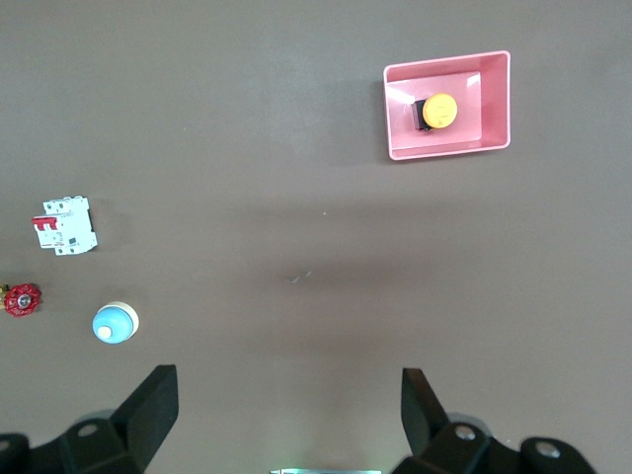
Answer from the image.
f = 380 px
The distance from the camera to the point at (285, 419) exceeds that to the point at (492, 160) by 0.118 m.
By my estimate, the point at (441, 383) is 0.614 m from the camera.
The camera sees the point at (128, 156) at a depth of 0.545 m.
The point at (373, 259) appears at a camera distance of 0.568 m.
The point at (439, 265) appears at a camera distance of 0.566 m.
The point at (22, 314) sits 0.579 m from the camera.
